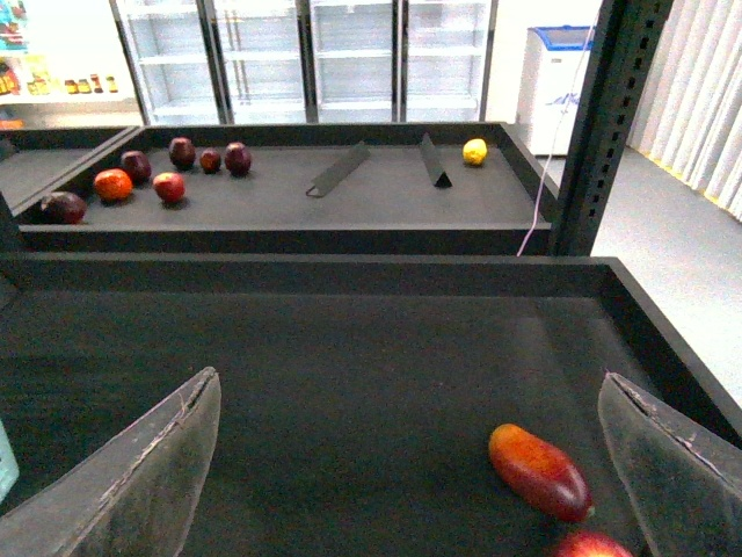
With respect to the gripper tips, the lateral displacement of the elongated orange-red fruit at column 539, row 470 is 0.17 m right.
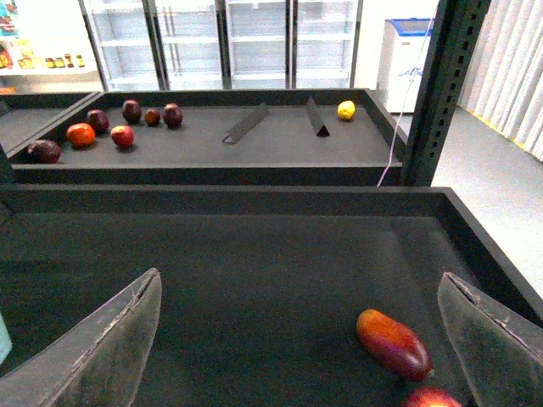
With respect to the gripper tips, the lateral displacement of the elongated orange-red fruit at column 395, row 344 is 0.17 m right.
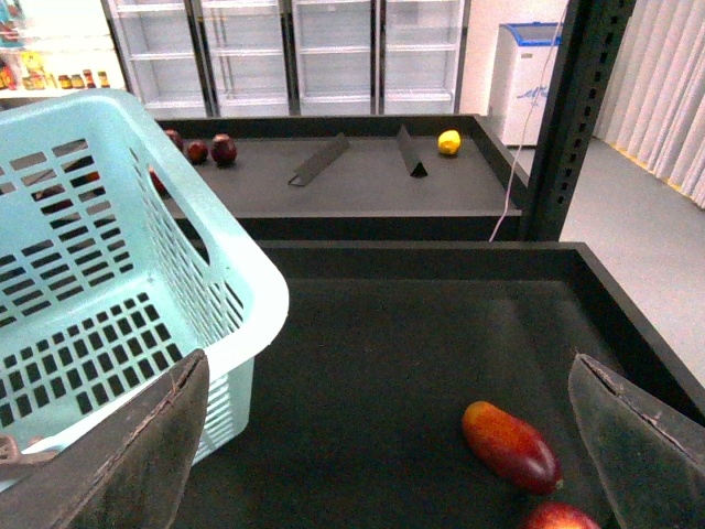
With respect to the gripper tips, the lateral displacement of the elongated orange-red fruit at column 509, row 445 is 0.16 m right.
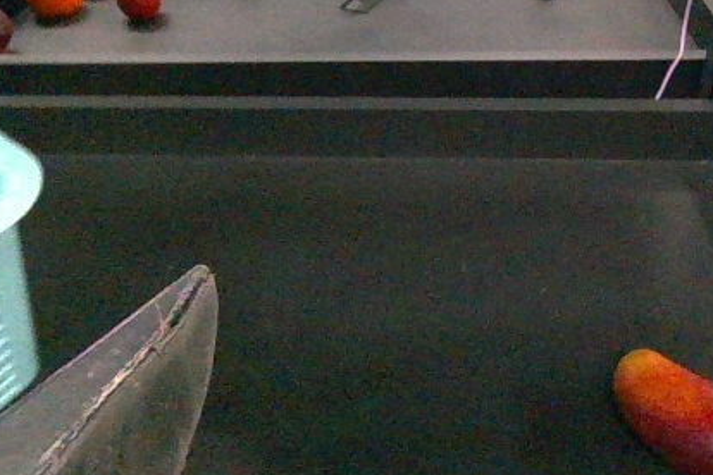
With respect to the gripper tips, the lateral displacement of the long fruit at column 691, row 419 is 0.17 m right.
